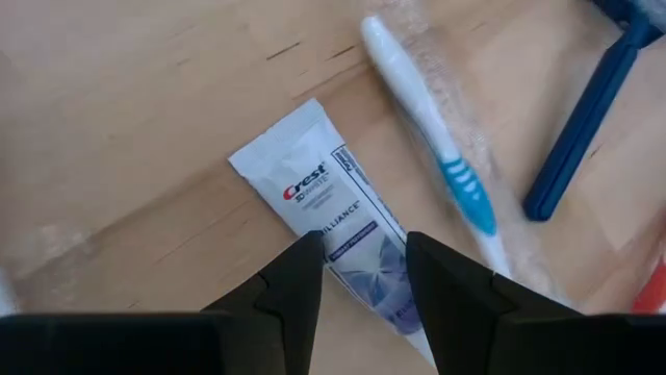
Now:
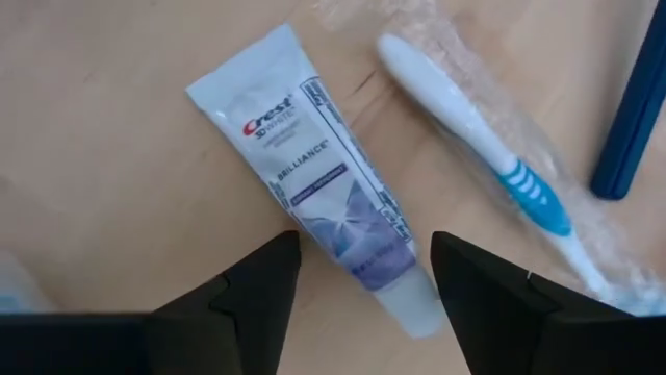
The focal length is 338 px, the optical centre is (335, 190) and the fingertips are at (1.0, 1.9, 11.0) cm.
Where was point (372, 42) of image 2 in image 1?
[357, 20]
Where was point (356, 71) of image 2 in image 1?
[337, 41]
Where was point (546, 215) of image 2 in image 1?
[477, 210]
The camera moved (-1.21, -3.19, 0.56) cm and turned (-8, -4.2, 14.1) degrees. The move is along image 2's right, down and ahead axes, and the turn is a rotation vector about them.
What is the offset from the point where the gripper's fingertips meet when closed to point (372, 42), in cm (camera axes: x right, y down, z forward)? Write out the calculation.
Same point in image 1: (357, 20)
Lens distortion: small
Without the rotation = (357, 20) rotated by (8, 4.2, -14.1) degrees = (333, -48)
Parallax in y = -48 − 42 = -90 px
Pixels from centre = -48 − 190 = -238 px
Depth = (focal length × move down − pixels from centre × move ahead) / parallax = (338 × (-3.19) − (-238) × 0.56) / (-90) = (-1078.22 − (-133.28)) / (-90) = -944.94 / (-90) = 10.5 cm
Right of the camera = (x − centre x) × depth / focal length = (372 − 335) × 10.5 / 338 = 1.1 cm
Down from the camera = (y − centre y) × depth / focal length = (42 − 190) × 10.5 / 338 = -4.6 cm
Offset = (right, down, depth) − fingertips = (1.1, -4.6, 10.5) − (1.0, 1.9, 11.0) = (0.1, -6.5, -0.5) cm
Between the fingers? no
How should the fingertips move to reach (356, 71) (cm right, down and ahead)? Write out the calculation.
Same point in image 1: (337, 41)
Lens distortion: small
Without the rotation = (337, 41) rotated by (8, 4.2, -14.1) degrees = (317, -18)
Parallax in y = -18 − 71 = -89 px
Pixels from centre = -18 − 190 = -208 px
Depth = (focal length × move down − pixels from centre × move ahead) / parallax = (338 × (-3.19) − (-208) × 0.56) / (-89) = (-1078.22 − (-116.48)) / (-89) = -961.74 / (-89) = 10.8 cm
Right of the camera = (x − centre x) × depth / focal length = (356 − 335) × 10.8 / 338 = 0.7 cm
Down from the camera = (y − centre y) × depth / focal length = (71 − 190) × 10.8 / 338 = -3.8 cm
Offset = (right, down, depth) − fingertips = (0.7, -3.8, 10.8) − (1.0, 1.9, 11.0) = (-0.3, -5.7, -0.2) cm
Between the fingers? no
